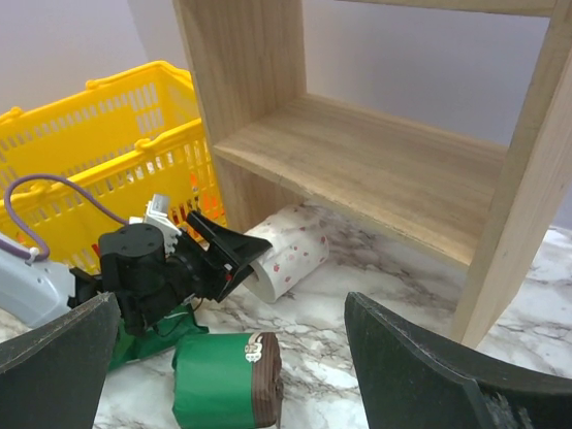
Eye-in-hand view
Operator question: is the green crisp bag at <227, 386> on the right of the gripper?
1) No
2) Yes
1
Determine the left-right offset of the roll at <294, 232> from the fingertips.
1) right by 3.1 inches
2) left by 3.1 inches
1
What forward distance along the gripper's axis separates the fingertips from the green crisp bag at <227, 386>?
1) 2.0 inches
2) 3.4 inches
2
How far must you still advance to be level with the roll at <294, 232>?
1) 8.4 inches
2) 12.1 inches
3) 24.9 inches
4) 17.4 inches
2
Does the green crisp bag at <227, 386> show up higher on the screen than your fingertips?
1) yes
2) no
2
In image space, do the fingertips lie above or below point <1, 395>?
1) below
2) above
2
